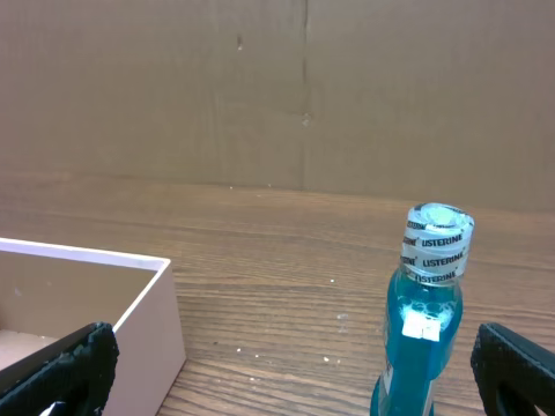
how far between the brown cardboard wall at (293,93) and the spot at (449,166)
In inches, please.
Roughly 10.5 in in a straight line.
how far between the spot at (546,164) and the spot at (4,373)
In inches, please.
Roughly 25.6 in in a straight line.
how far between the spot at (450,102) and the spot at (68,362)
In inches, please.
Roughly 22.3 in in a straight line.
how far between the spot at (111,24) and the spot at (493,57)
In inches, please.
Roughly 22.2 in in a straight line.
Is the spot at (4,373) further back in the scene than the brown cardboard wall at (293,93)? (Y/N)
N.
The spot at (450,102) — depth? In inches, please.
About 20.8 in.
